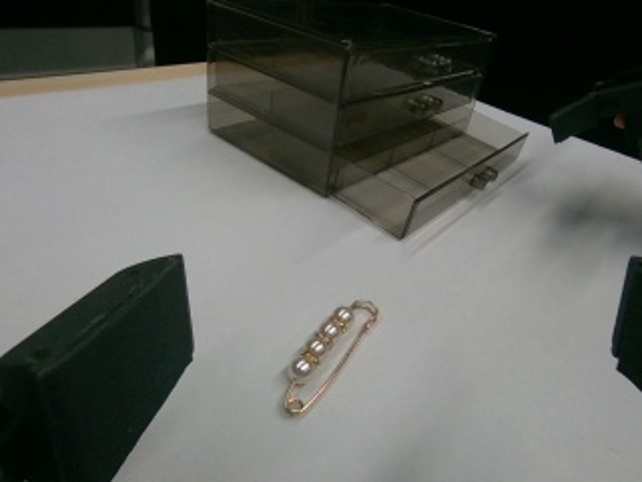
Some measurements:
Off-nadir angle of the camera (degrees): 53
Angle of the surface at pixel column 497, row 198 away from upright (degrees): 90
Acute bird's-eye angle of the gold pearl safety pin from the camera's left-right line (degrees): 57
